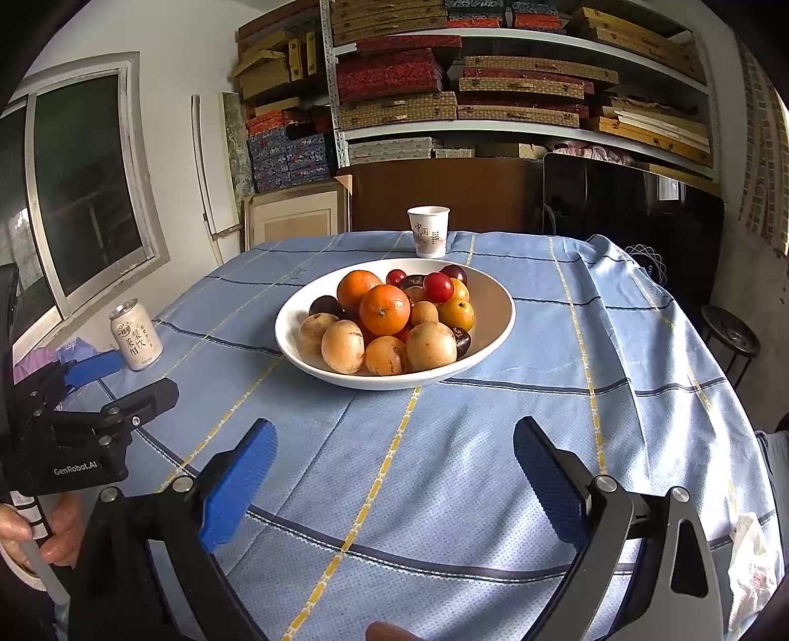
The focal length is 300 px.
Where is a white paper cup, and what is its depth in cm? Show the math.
Position in the image: (428, 221)
Opposite edges: (412, 231), (447, 231)
Span in pixels = 447 - 412 = 35 px
True span ~ 6.0 cm
Distance from the camera = focal length * true span / span in pixels = 300 * 6.0 / 35 = 51.4 cm
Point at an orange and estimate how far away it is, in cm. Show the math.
Position in the image: (384, 310)
Opposite edges: (367, 328), (403, 292)
Span in pixels = sqrt((403 - 367)**2 + (328 - 292)**2) = 51 px
True span ~ 4.5 cm
Distance from the camera = focal length * true span / span in pixels = 300 * 4.5 / 51 = 26.5 cm
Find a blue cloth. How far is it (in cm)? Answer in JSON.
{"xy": [456, 551], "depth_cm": 14.6}
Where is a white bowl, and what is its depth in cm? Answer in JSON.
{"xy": [491, 301], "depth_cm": 33.8}
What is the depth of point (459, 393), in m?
0.257
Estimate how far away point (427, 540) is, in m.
0.156
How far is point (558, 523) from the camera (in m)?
0.067
